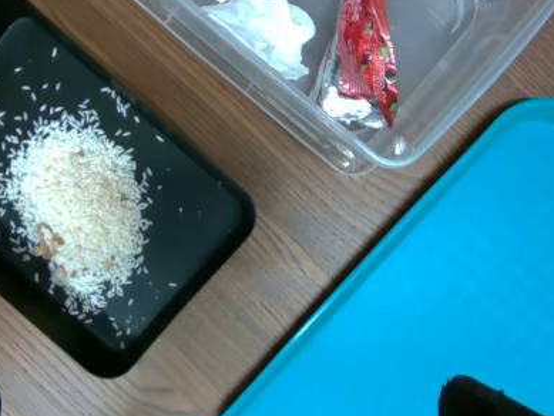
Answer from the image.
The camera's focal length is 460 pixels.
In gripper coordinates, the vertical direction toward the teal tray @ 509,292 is down.
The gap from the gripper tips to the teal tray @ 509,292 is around 36.8 cm.
